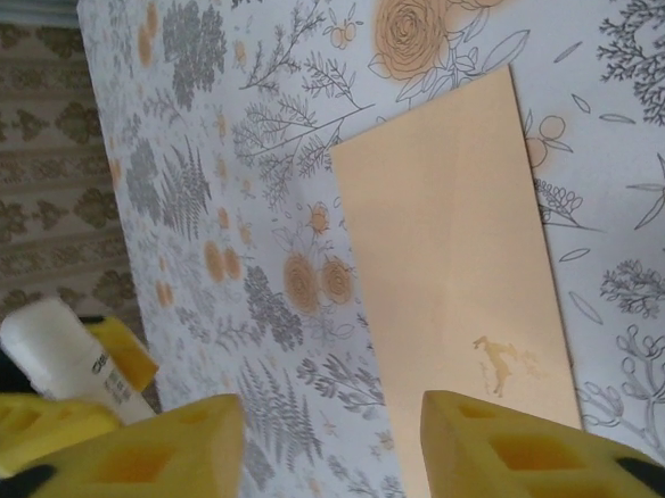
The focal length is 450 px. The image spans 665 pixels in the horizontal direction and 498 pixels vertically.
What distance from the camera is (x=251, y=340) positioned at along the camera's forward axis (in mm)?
384

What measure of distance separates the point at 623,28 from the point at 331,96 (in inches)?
5.43

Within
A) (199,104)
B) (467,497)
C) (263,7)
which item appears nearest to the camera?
(467,497)

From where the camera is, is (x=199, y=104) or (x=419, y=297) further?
(x=199, y=104)

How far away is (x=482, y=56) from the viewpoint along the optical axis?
16.3 cm

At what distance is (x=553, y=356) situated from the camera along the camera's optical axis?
16.4 cm

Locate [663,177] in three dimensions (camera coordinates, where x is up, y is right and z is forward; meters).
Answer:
(0.021, 0.096, 0.128)

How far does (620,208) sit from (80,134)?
799mm

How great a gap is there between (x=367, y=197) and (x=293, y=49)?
0.101 m

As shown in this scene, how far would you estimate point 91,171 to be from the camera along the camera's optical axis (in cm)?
73.8

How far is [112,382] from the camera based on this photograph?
168 mm

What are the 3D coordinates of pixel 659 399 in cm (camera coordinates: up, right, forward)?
(-4.8, 10.3, 14.0)

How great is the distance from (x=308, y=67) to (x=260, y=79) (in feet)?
0.181

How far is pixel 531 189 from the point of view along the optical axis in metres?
0.158

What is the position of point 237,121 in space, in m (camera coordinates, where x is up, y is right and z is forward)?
(0.094, -0.070, 0.325)

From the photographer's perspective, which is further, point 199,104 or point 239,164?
point 199,104

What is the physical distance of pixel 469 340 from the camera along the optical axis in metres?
0.193

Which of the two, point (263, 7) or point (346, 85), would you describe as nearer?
point (346, 85)

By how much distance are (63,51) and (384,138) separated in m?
0.736

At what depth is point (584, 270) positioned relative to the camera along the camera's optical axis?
5.94 inches

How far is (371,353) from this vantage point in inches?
9.97

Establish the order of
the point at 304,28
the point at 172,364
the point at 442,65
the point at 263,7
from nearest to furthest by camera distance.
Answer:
the point at 442,65 → the point at 304,28 → the point at 263,7 → the point at 172,364

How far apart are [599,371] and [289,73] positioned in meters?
0.216
